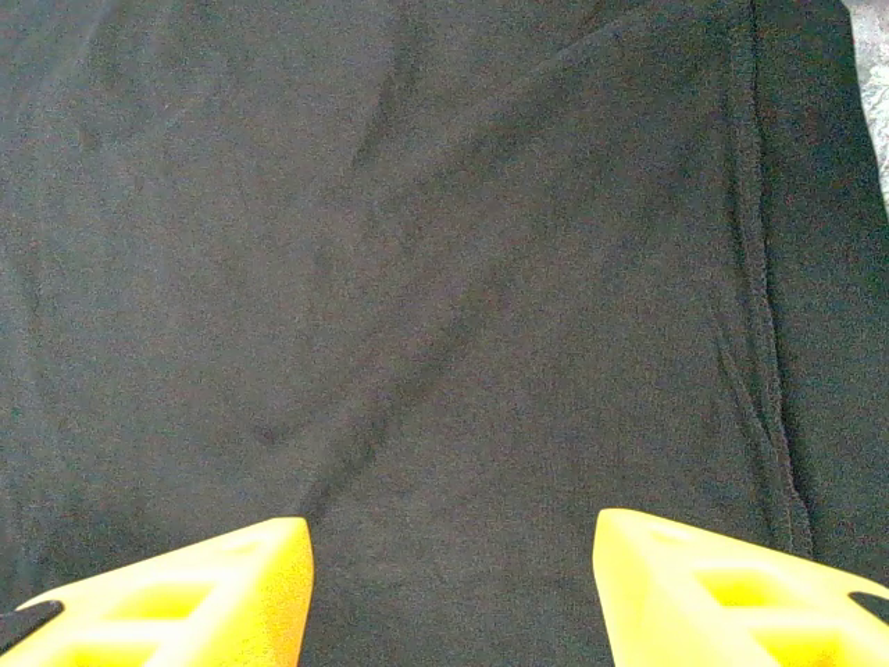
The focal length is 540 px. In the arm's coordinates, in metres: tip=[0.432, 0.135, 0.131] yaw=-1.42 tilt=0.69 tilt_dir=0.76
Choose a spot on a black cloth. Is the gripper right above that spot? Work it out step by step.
Black cloth: pixel (434, 278)
Going straight down, the gripper lands at: (587, 461)
Offset right in the picture ~ -0.059 m
Offset up in the picture ~ 0.073 m
Picture right, in the arm's axes = (cos(yaw), sin(yaw)) = (cos(-1.42), sin(-1.42)) = (0.150, -0.989)
Picture up, in the arm's axes = (-sin(yaw), cos(yaw)) = (0.989, 0.150)
Move = offset right * picture right + offset up * picture up = -0.059 * (0.150, -0.989) + 0.073 * (0.989, 0.150) = (0.063, 0.069) m
Target = tip + move = (0.432, 0.135) + (0.063, 0.069) = (0.495, 0.204) m
Distance to move = sqrt(0.063**2 + 0.069**2) = 0.093 m
Lined up (within 0.02 m)? 0.093 >= 0.02, so no
